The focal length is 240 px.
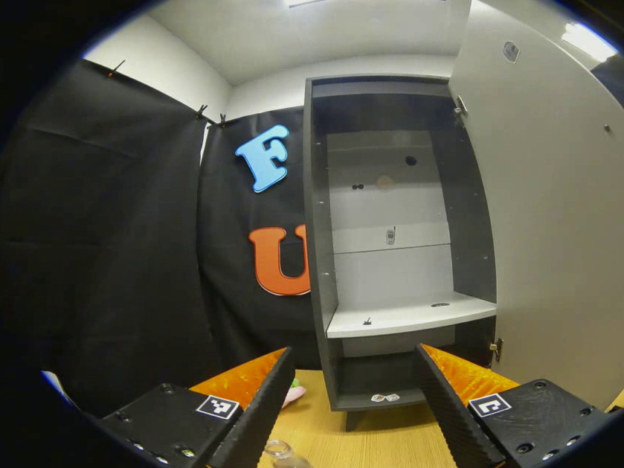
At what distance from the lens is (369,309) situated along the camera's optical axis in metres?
0.514

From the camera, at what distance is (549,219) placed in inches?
7.77

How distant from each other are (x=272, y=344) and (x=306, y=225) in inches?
26.73

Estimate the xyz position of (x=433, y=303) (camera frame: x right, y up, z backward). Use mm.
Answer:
(269, -181, -465)

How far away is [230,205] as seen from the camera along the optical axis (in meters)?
0.989

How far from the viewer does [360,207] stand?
655mm

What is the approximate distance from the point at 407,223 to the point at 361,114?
371 millimetres

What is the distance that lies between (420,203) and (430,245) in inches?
5.57

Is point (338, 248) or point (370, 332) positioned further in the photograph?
point (338, 248)

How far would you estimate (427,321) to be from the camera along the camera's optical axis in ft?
1.115

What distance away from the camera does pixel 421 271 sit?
23.75 inches

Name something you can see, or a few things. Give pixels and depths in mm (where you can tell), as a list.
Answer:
- counter [375, 451]
- cabinet [398, 242]: 619 mm

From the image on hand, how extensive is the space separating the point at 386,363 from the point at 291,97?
1.925m

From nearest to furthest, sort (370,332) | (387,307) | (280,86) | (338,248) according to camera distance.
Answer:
(370,332) < (387,307) < (338,248) < (280,86)

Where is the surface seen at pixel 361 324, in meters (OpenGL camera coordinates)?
(0.085, -0.184, -0.392)

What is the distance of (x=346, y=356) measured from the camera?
23.60 inches

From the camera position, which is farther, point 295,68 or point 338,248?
point 295,68

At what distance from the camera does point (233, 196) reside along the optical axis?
3.282 feet
